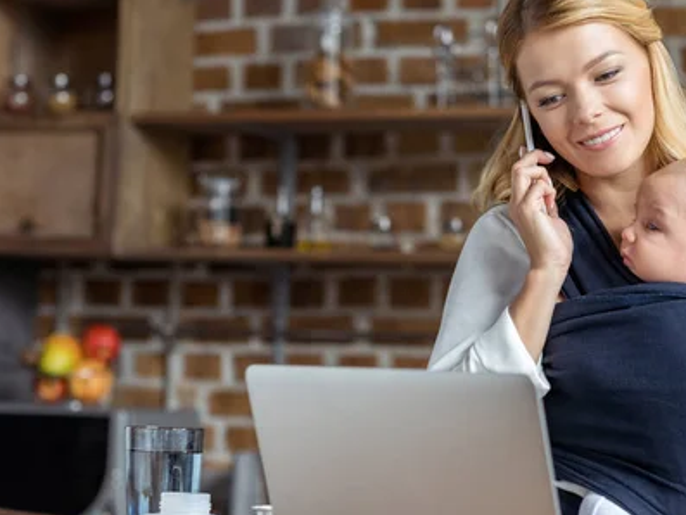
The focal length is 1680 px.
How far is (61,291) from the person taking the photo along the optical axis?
408 cm

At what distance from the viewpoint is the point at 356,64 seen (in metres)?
3.80

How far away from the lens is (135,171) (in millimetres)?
3777

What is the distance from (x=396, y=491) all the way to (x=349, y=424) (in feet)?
0.21

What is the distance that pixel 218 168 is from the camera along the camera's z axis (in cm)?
391

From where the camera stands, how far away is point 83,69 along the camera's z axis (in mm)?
4067

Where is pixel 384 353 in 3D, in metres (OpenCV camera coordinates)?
(0.09, 0.21, 3.73)

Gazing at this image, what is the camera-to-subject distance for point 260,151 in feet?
12.7

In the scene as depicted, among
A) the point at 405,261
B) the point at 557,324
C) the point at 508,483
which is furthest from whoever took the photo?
the point at 405,261

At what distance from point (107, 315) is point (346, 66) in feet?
2.83

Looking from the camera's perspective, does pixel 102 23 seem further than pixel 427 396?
Yes

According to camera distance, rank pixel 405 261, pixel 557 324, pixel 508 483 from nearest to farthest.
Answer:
pixel 508 483
pixel 557 324
pixel 405 261

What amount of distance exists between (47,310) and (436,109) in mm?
1192

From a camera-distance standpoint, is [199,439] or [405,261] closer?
[199,439]

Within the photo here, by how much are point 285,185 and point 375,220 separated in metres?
0.27

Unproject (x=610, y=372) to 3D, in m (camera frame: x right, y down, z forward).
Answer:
(0.26, 0.11, 1.62)

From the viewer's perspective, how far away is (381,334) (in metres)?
3.73

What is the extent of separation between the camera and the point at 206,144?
155 inches

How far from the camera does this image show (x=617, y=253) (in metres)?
1.78

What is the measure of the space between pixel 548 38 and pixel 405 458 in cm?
66

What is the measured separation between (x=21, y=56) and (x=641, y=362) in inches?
107

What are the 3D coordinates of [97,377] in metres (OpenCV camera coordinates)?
(-0.55, 0.27, 3.77)

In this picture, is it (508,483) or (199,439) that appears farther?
(199,439)
